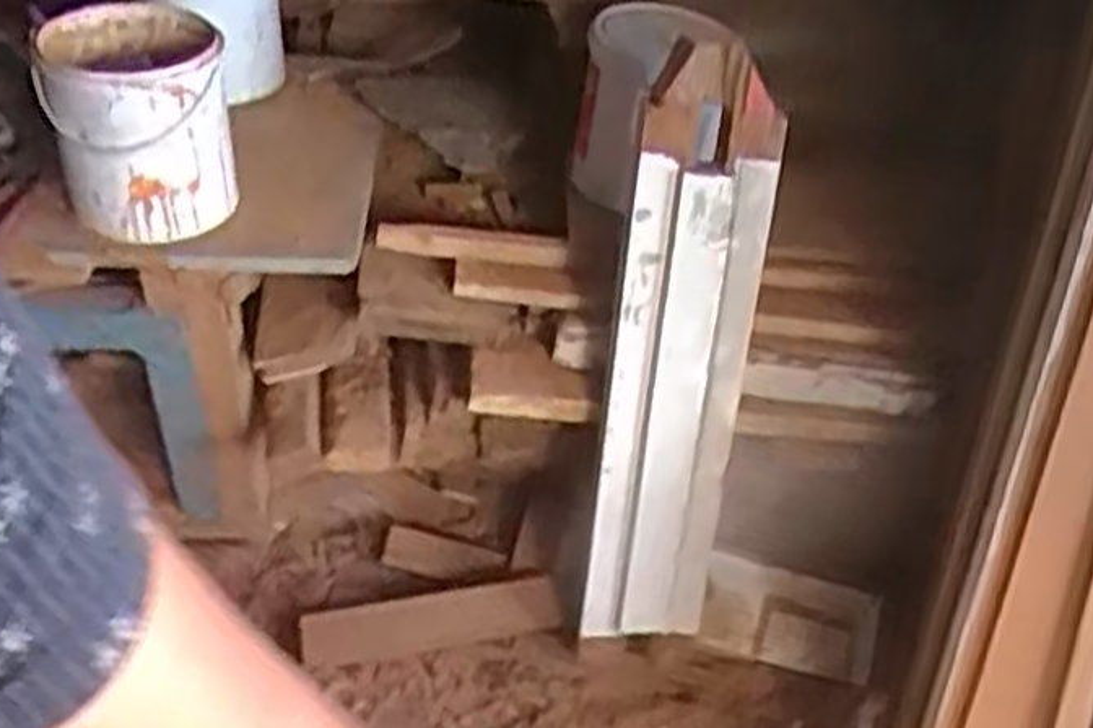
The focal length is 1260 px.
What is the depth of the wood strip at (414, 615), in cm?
162.9
